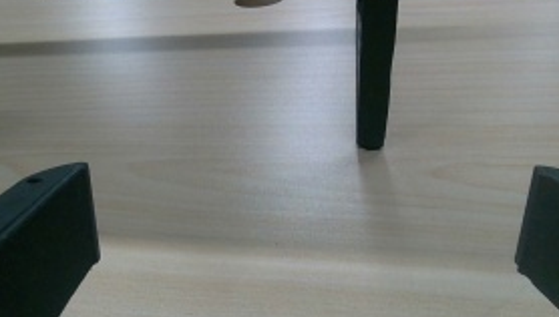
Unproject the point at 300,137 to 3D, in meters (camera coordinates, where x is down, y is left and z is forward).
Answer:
(-0.010, -0.010, 0.207)

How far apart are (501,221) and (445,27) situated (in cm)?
18.6

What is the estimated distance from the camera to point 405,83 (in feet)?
0.79

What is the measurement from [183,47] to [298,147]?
0.15 m

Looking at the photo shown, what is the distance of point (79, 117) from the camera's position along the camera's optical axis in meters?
0.24

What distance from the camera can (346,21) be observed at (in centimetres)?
32.2

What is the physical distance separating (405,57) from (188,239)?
17.9 centimetres

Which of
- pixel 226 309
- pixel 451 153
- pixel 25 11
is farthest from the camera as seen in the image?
pixel 25 11

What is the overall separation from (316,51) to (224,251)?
172 mm

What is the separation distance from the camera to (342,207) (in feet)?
0.55

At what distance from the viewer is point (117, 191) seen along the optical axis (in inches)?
7.35

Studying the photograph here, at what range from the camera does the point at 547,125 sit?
0.654 ft

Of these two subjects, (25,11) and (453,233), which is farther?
(25,11)

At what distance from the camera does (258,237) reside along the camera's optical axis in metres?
0.16

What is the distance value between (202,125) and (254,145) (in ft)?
0.12

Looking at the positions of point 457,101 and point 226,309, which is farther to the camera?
point 457,101

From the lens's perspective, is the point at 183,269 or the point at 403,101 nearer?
the point at 183,269

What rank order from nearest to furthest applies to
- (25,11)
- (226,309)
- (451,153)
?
(226,309) → (451,153) → (25,11)

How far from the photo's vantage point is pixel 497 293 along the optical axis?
13.4cm

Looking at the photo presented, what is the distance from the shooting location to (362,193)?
17.3 centimetres

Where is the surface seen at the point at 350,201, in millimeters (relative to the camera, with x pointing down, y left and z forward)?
(17, -27, 170)

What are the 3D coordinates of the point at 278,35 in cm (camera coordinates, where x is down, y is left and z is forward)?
(-8.9, 0.1, 31.2)

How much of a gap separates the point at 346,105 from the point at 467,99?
0.197 feet
